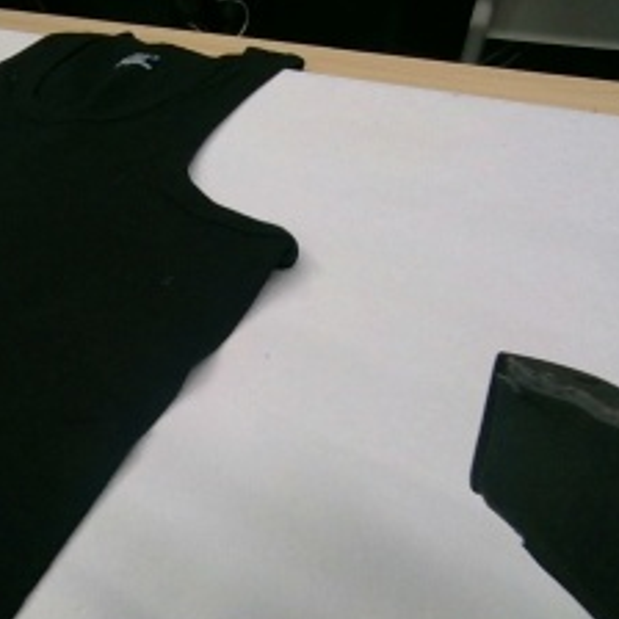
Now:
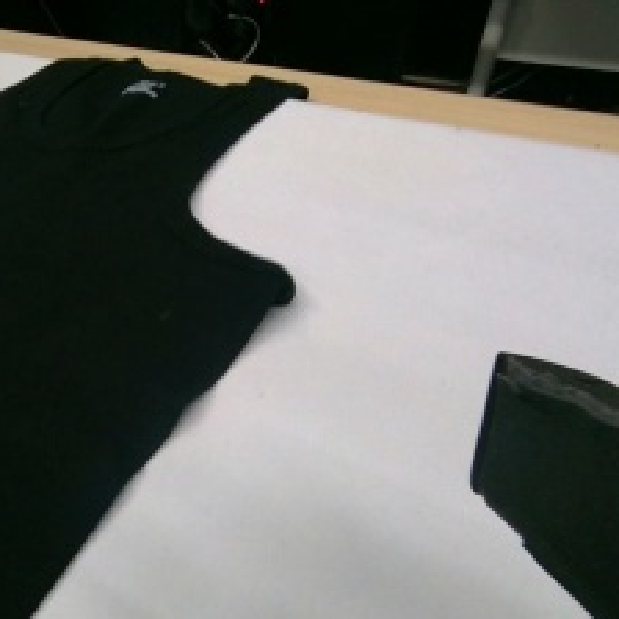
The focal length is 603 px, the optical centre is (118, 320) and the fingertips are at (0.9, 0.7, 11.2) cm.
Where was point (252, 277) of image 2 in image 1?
[255, 242]
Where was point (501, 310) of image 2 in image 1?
[503, 272]
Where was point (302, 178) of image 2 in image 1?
[301, 144]
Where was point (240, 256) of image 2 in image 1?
[242, 222]
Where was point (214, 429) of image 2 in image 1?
[219, 392]
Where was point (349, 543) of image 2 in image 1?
[347, 529]
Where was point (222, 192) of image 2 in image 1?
[221, 159]
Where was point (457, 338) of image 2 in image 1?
[460, 303]
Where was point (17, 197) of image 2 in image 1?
[12, 169]
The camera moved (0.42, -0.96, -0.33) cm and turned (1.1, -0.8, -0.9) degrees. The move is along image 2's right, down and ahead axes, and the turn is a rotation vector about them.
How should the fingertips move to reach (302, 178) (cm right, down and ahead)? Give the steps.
Same point in image 1: (301, 144)
Lens distortion: small
With the camera's turn undone = (301, 144) rotated by (-1.1, 0.8, 0.9) degrees = (312, 159)
Disparity in y = 159 - 178 = -19 px
Pixels from centre = 159 - 320 = -161 px
Depth = (focal length * move down - pixels from centre * move ahead) / disparity = (603 * (-0.96) - (-161) * (-0.33)) / (-19) = (-578.88 - 53.13) / (-19) = -632.01 / (-19) = 33.3 cm
Right of the camera = (x - centre x) * depth / focal length = (302 - 118) * 33.3 / 603 = 10.2 cm
Down from the camera = (y - centre y) * depth / focal length = (178 - 320) * 33.3 / 603 = -7.8 cm
From the fingertips = (right, down, depth) - fingertips = (10.2, -7.8, 33.3) - (0.9, 0.7, 11.2) = (9.3, -8.5, 22.1) cm
Would closing now pinch that exact spot? no
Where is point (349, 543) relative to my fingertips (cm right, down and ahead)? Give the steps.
Same point in image 1: (347, 529)
Lens distortion: small
With the camera's turn undone = (347, 529) rotated by (-1.1, 0.8, 0.9) degrees = (355, 547)
Disparity in x = 355 - 349 = 6 px, too small to triangulate
Estimated depth ≈ 18.2 cm
Right of the camera = (x - centre x) * depth / focal length = (349 - 118) * 18.2 / 603 = 7.0 cm
Down from the camera = (y - centre y) * depth / focal length = (543 - 320) * 18.2 / 603 = 6.7 cm
From the fingertips = (right, down, depth) - fingertips = (7.0, 6.7, 18.2) - (0.9, 0.7, 11.2) = (6.1, 6.0, 7.0) cm
Would closing now pinch that exact spot? no
